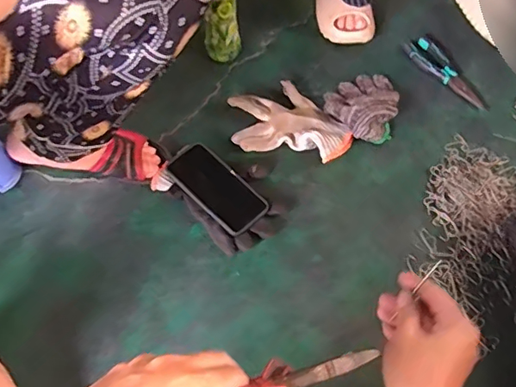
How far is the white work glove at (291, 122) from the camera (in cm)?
88.5
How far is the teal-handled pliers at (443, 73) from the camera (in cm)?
94.7
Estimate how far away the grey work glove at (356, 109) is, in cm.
89.6
